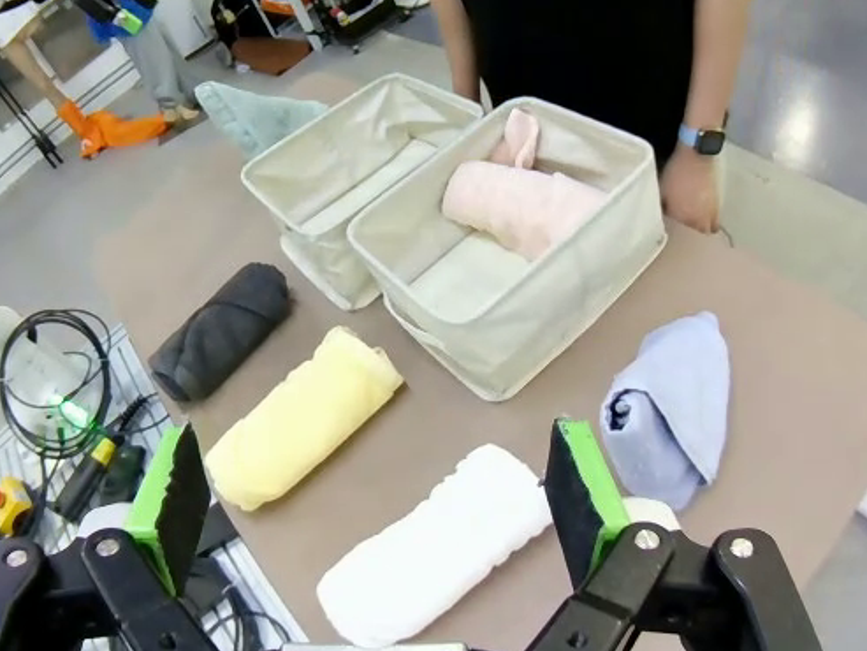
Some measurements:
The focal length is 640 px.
Q1. If the robot turns its camera a little to the right, does the light blue towel at (x=660, y=435) move toward the middle of the view?
A1. Yes

Q2. If the camera rolled a half turn around its lens axis, which side of the image would the light blue towel at (x=660, y=435) be on, left or right?
A2. Left

